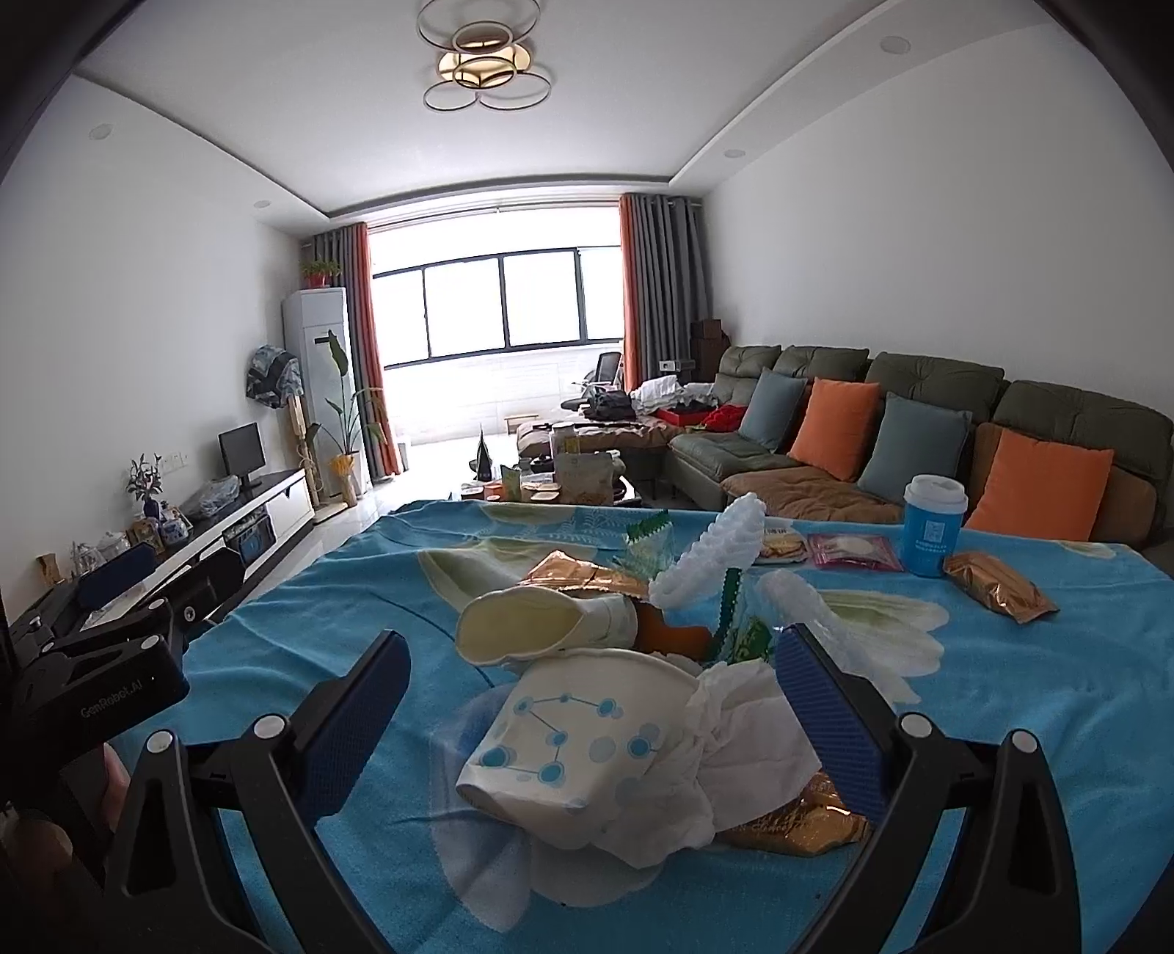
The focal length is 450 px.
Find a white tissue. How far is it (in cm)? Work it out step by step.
Position in the image: (731, 541)
Opposite edges: (665, 608), (765, 509)
Size in pixels = sqrt((765 - 665)**2 + (608 - 509)**2) = 141 px
Actual size ~ 7.0 cm
Depth = focal length * actual size / size in pixels = 450 * 7.0 / 141 = 22.3 cm
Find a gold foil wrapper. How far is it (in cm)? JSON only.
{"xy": [817, 823], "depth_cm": 13.3}
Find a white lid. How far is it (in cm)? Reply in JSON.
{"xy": [931, 492], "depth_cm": 30.0}
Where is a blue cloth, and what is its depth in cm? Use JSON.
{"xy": [438, 872], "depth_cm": 13.0}
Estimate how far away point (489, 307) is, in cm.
429.7
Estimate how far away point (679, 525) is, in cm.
44.4
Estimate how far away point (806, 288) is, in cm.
234.1
